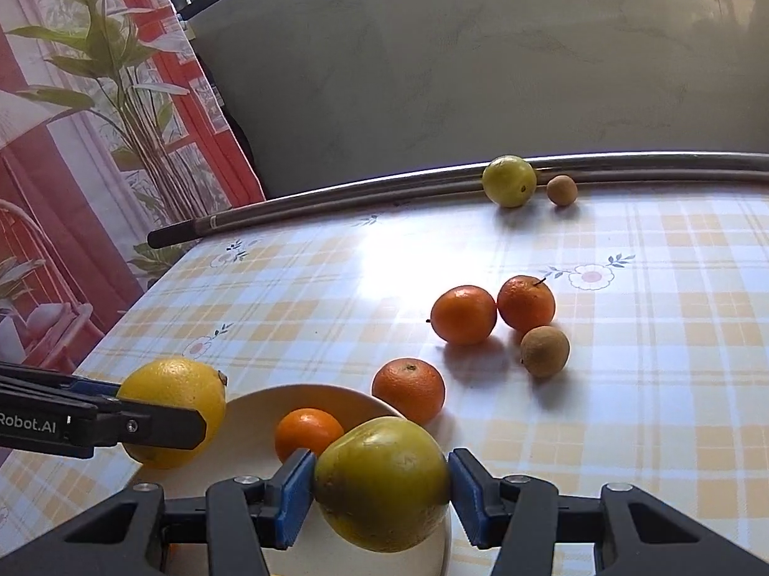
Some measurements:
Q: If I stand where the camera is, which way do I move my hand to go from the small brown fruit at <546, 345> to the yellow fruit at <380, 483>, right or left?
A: Left
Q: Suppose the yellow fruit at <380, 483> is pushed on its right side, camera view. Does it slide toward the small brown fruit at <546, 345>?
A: No
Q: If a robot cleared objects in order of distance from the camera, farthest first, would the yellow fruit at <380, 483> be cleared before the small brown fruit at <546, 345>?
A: No
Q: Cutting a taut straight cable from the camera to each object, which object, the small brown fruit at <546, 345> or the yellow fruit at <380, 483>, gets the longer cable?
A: The small brown fruit
